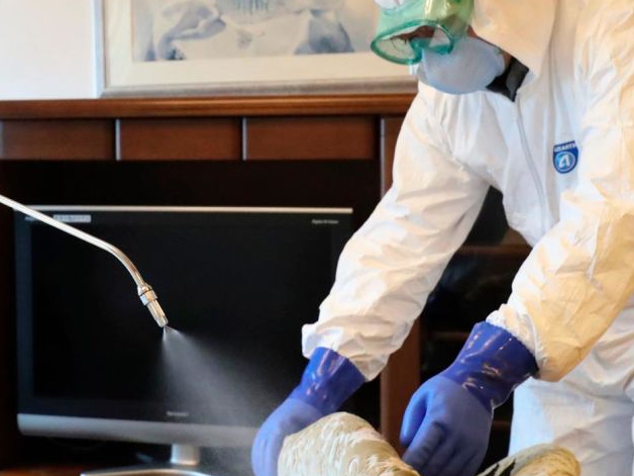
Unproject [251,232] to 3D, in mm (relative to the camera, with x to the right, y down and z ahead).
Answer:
(-159, -12, 2805)

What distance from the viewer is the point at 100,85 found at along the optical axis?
3271 millimetres

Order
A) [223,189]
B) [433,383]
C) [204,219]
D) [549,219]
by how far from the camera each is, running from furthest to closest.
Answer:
[223,189] → [204,219] → [549,219] → [433,383]

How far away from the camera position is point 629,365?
1.96 meters

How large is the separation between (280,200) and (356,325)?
132 centimetres

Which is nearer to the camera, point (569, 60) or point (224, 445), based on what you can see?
point (569, 60)

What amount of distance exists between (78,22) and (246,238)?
3.08ft

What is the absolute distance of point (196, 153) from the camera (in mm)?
2758

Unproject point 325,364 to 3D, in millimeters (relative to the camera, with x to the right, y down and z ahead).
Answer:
(13, 218, 2018)

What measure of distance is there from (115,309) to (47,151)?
17.3 inches

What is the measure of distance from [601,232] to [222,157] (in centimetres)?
128

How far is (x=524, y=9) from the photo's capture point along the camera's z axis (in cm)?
184

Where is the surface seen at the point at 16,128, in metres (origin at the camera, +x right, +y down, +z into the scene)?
(-0.75, -0.27, 2.85)

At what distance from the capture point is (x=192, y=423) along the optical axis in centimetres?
290

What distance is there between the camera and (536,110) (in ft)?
6.38

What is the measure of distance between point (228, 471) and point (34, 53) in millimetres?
1337

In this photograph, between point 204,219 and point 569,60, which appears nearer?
point 569,60

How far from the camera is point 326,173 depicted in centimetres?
324

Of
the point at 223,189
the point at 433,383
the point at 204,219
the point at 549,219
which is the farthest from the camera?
the point at 223,189

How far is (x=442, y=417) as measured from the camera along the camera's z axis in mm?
1633

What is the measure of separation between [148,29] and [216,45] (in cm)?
21

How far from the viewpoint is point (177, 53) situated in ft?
10.5
